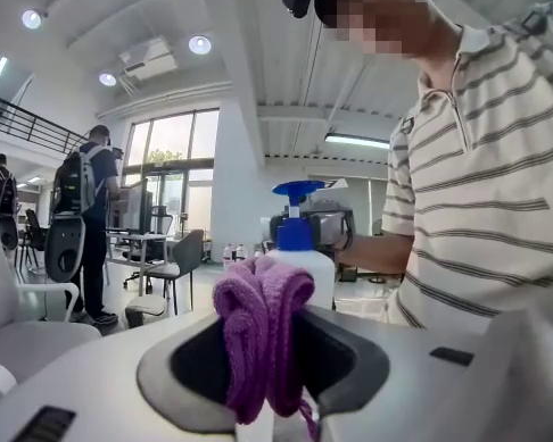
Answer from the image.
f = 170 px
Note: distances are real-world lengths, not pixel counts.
Query: Next, the distance between the spot at <189, 102> and the spot at <390, 111>. A rough figure will do. Tell me briefly.
Result: About 516 centimeters, straight-line.
Query: need distance the spot at <197, 223> to the spot at <124, 203>
A rough figure will do. Tell me briefly.
Result: Just about 327 centimeters.
Query: Between the spot at <390, 111> and the spot at <189, 102>, which is nearer the lens? Tell me briefly.
Result: The spot at <390, 111> is the nearer one.
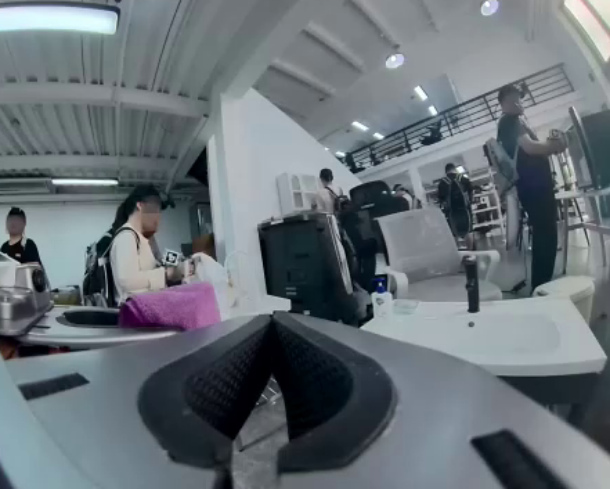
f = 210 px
Query: Next, the distance between the spot at <284, 207> and the spot at <215, 39>. A rough figure will do. Tell me briefly.
Result: About 232 centimeters, straight-line.
Query: need distance the spot at <220, 93> to the spot at <172, 42>
A rough figure will do. Tell me briefly.
Result: Just about 66 centimeters.
Query: Between the spot at <284, 207> and the spot at <418, 265>, which is nearer the lens? Tell me briefly.
Result: The spot at <418, 265> is the nearer one.
